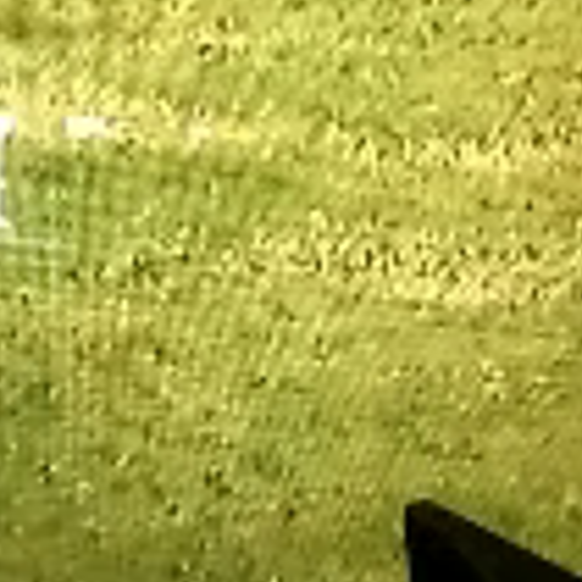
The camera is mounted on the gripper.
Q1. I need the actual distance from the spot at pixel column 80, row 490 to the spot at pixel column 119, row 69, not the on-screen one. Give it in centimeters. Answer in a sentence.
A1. Going straight from the spot at pixel column 80, row 490 to the spot at pixel column 119, row 69 covers 11 cm.

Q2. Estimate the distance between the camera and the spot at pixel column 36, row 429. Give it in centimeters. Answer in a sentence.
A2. Looking through the camera, the spot at pixel column 36, row 429 is about 35 cm away.

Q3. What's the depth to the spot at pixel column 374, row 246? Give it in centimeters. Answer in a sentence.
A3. The depth of the spot at pixel column 374, row 246 is 35 cm.

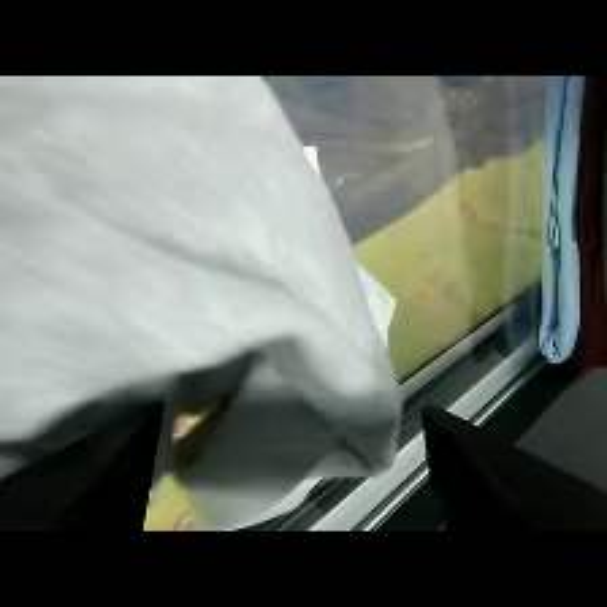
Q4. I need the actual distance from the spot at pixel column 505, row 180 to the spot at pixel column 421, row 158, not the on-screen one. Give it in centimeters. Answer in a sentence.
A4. Going straight from the spot at pixel column 505, row 180 to the spot at pixel column 421, row 158 covers 14 cm.

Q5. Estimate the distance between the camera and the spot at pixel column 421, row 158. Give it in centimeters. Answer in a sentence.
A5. Looking through the camera, the spot at pixel column 421, row 158 is about 43 cm away.

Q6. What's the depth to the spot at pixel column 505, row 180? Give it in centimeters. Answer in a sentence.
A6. The depth of the spot at pixel column 505, row 180 is 53 cm.

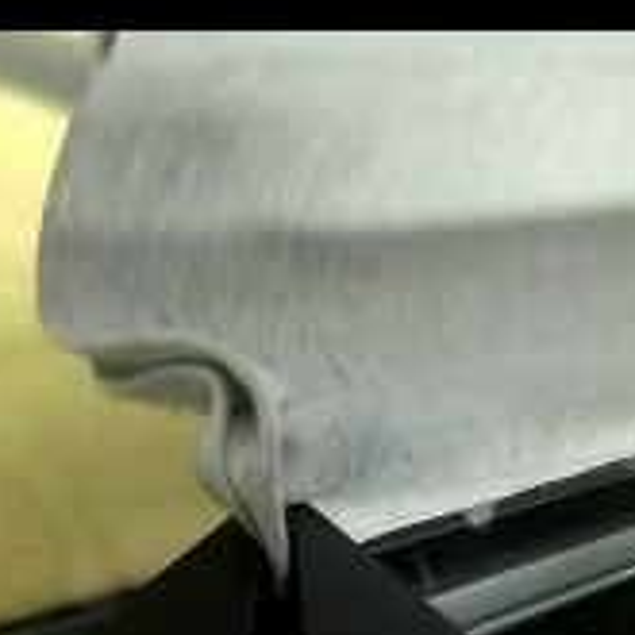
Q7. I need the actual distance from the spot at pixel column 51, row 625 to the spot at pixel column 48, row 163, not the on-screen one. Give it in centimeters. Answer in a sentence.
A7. Going straight from the spot at pixel column 51, row 625 to the spot at pixel column 48, row 163 covers 15 cm.

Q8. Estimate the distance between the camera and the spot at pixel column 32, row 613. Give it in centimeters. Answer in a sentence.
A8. Looking through the camera, the spot at pixel column 32, row 613 is about 27 cm away.

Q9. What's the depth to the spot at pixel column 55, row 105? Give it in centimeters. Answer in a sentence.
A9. The depth of the spot at pixel column 55, row 105 is 18 cm.

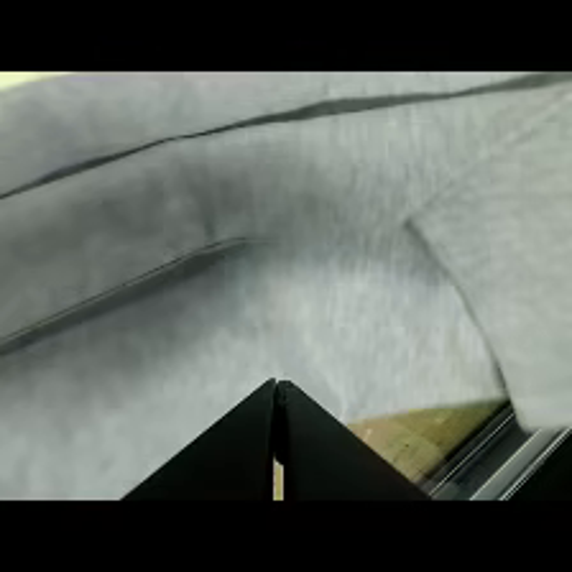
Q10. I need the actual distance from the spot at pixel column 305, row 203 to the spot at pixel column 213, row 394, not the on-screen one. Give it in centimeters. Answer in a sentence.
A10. Going straight from the spot at pixel column 305, row 203 to the spot at pixel column 213, row 394 covers 9 cm.

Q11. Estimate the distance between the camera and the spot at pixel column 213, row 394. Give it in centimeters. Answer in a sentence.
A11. Looking through the camera, the spot at pixel column 213, row 394 is about 26 cm away.

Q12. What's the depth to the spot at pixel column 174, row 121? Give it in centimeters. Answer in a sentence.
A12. The depth of the spot at pixel column 174, row 121 is 21 cm.

